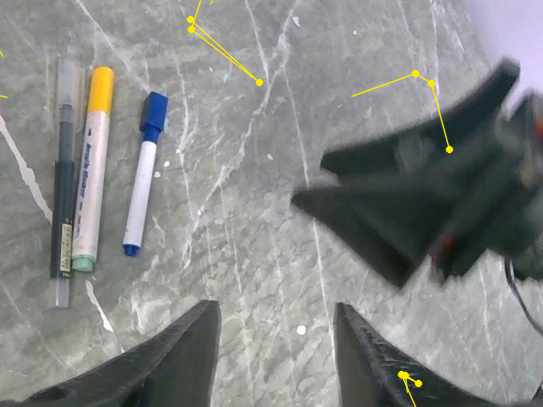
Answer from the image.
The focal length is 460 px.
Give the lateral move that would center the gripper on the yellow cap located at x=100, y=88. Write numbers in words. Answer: Left eleven centimetres
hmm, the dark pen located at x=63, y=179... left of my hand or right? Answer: Left
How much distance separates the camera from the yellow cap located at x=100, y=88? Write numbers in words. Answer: Twenty-seven centimetres
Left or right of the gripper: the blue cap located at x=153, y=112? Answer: Left
